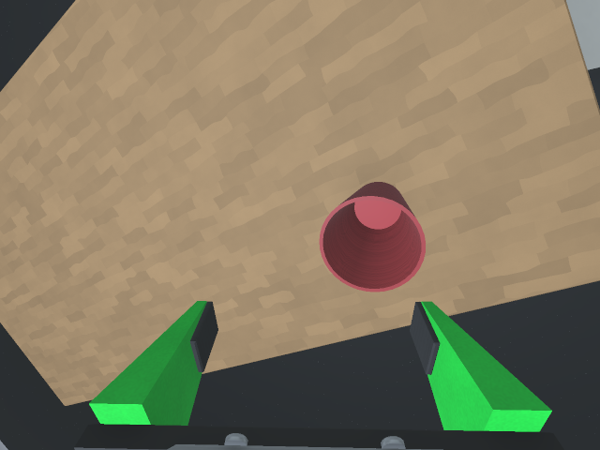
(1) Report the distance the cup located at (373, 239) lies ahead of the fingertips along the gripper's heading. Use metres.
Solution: 0.190 metres
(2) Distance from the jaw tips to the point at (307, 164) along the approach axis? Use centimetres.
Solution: 24.8 centimetres
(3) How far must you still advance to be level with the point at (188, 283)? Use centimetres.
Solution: 26.9 centimetres
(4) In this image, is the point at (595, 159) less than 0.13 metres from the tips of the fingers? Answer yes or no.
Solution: No
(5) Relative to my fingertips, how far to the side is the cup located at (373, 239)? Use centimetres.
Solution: 6.7 centimetres to the right
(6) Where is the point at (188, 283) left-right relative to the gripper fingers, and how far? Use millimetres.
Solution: 181 millimetres to the left
